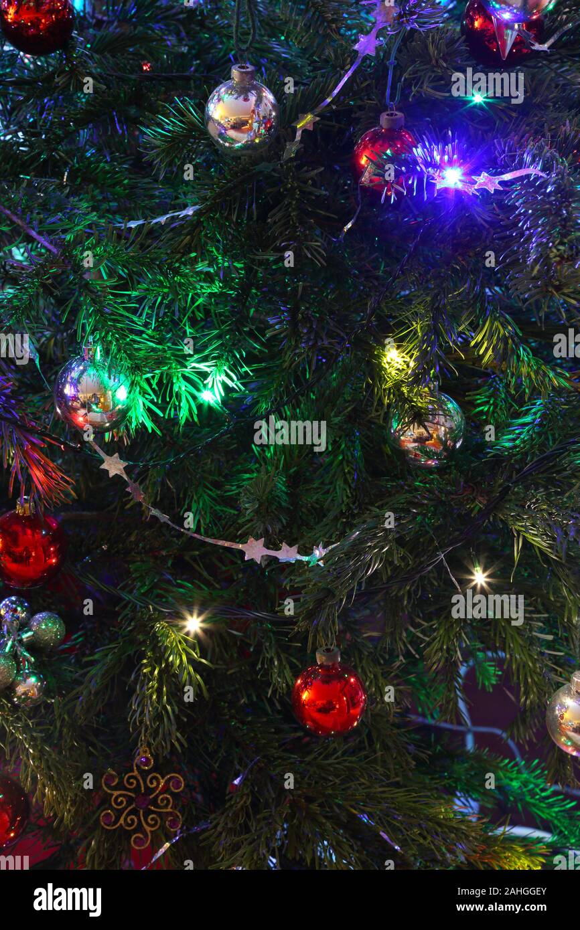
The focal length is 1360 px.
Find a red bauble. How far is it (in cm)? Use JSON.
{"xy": [394, 157], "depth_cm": 98.5}
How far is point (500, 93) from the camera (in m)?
1.034
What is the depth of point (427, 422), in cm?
101.7
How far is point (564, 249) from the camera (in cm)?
91.6
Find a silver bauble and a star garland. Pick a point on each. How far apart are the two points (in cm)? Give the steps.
Silver bauble: pixel (242, 112), depth: about 97.6 cm
Star garland: pixel (246, 548), depth: about 105.8 cm
Gap across the image: about 31.7 cm
Depth gap = 105.8 - 97.6 = 8.2 cm
Distance = sqrt(gap across the image^2 + depth gap^2) = sqrt(31.7^2 + 8.2^2) = 32.7 cm
